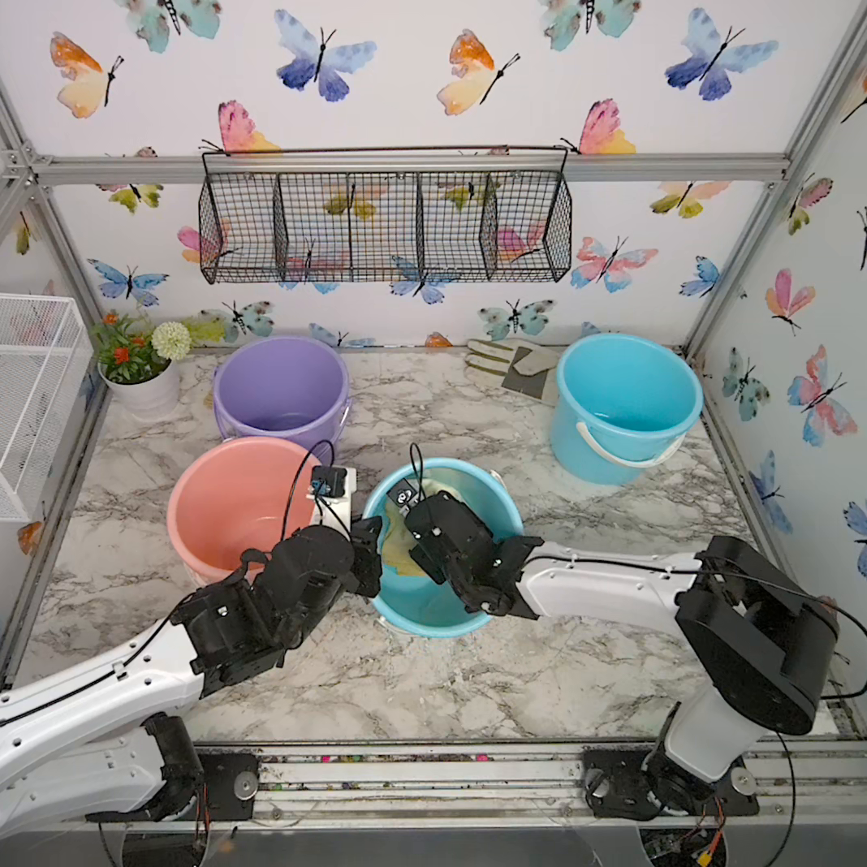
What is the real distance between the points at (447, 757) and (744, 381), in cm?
83.1
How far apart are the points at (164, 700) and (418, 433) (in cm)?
68.8
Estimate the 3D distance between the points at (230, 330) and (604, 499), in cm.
77.5
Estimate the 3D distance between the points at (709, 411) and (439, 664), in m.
0.753
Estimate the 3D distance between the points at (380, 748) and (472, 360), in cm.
70.3
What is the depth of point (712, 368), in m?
1.240
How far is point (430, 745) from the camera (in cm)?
79.2
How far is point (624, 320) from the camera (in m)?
1.217
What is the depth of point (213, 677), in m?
0.508
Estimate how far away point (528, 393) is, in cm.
115.9
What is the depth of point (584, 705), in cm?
82.0
